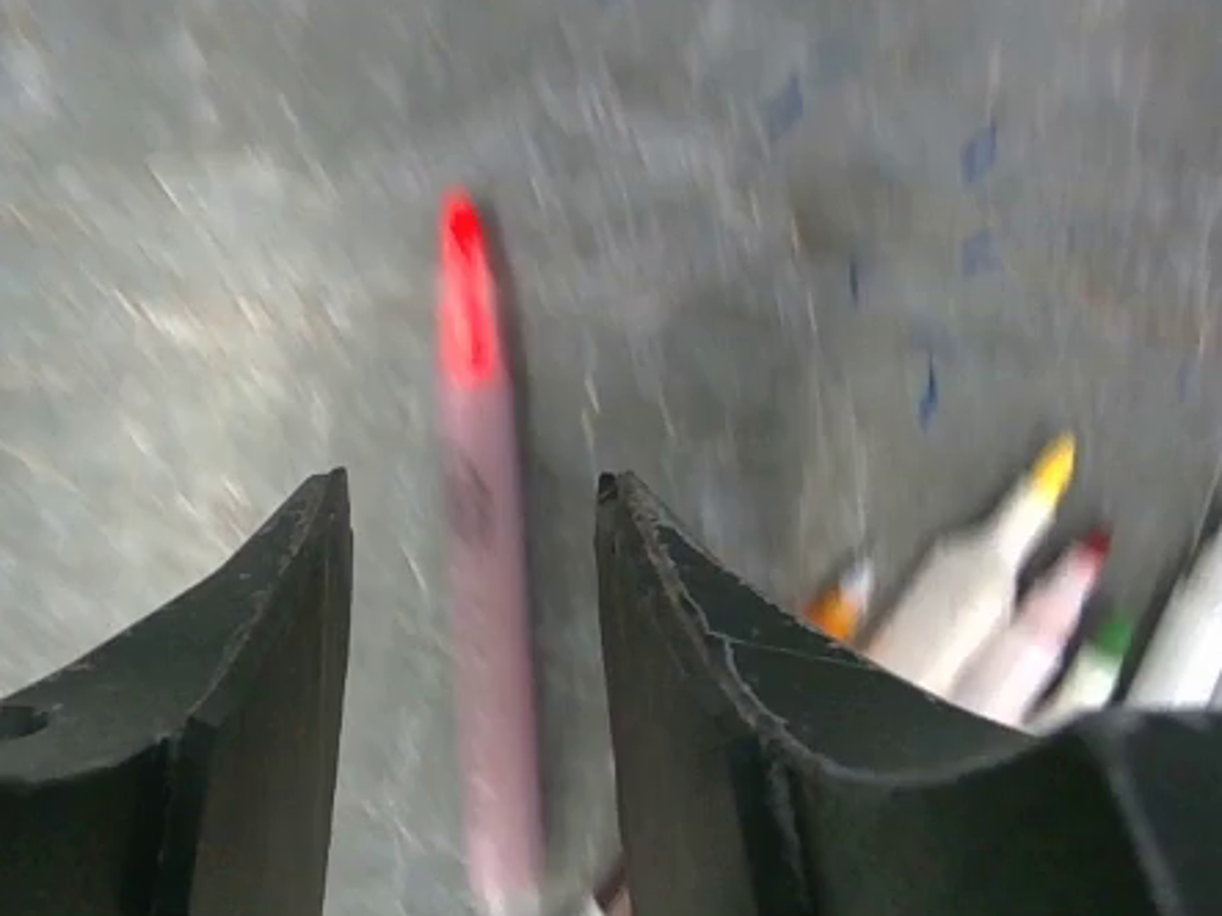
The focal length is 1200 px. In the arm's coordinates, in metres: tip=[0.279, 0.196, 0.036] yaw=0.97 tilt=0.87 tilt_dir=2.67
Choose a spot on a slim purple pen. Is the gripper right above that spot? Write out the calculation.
Slim purple pen: at (473, 371)
Going straight down, the gripper lands at: (505, 469)
Error right in the picture ~ -0.004 m
Error up in the picture ~ 0.015 m
Picture right, in the arm's axes = (cos(yaw), sin(yaw)) = (cos(0.97), sin(0.97)) = (0.565, 0.825)
Picture up, in the arm's axes = (-sin(yaw), cos(yaw)) = (-0.825, 0.565)
Move = error right * picture right + error up * picture up = -0.004 * (0.565, 0.825) + 0.015 * (-0.825, 0.565) = (-0.015, 0.005) m
Target = tip + move = (0.279, 0.196) + (-0.015, 0.005) = (0.264, 0.201) m
Distance to move = sqrt((-0.015)**2 + 0.005**2) = 0.016 m
Lined up (within 0.02 m)? 0.016 < 0.02, so yes
